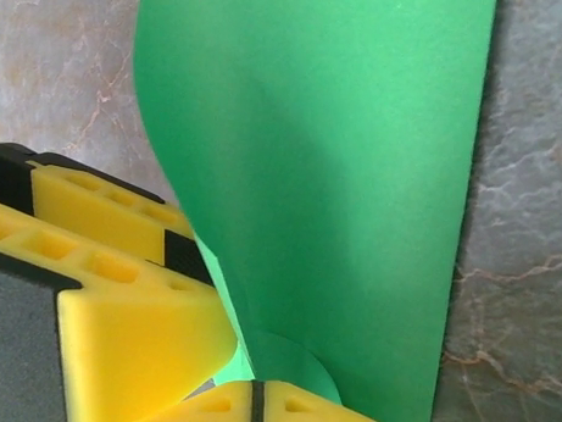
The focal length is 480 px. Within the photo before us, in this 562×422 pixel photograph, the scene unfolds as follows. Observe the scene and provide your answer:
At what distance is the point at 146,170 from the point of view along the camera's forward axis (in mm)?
168

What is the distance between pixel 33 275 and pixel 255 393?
0.138ft

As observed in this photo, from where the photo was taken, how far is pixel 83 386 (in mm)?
78

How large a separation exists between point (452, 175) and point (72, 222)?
0.095m

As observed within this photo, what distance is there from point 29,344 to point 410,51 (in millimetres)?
80

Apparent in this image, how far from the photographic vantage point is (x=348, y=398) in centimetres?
9.9

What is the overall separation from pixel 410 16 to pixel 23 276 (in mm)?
77

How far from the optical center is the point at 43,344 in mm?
76

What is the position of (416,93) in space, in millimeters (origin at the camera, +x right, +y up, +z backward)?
(23, 20, -83)

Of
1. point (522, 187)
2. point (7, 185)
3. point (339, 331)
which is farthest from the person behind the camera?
point (7, 185)

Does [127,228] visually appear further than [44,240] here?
Yes

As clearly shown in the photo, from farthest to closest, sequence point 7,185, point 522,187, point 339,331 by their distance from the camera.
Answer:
point 7,185 > point 339,331 > point 522,187

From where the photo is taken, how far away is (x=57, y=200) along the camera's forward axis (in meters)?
0.123

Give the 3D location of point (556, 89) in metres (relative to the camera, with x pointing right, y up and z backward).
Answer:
(0.038, 0.017, -0.068)

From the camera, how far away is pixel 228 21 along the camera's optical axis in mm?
112

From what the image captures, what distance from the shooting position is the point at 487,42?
0.074 m

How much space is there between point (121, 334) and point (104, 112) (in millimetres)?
135

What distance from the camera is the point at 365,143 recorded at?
9.1 centimetres

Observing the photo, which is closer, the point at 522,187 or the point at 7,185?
the point at 522,187

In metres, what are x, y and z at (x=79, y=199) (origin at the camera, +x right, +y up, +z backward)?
(-0.053, 0.003, -0.123)

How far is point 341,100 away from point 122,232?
6.8cm

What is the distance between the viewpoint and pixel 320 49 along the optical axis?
97 mm

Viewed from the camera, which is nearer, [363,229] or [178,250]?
[363,229]
